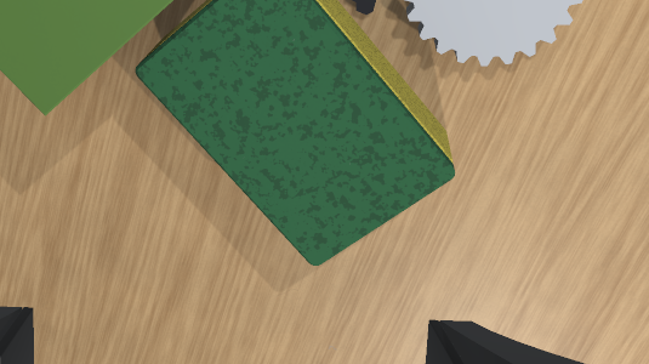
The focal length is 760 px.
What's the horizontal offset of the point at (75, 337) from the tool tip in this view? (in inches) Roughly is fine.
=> 3 in to the left to line up with the point at (75, 337).
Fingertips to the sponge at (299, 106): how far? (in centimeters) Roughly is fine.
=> Looks like 11 cm.
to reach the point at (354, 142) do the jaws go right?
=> Yes
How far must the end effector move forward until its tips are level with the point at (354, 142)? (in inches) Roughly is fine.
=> Approximately 4 in.
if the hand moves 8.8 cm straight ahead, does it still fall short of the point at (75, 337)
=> Yes
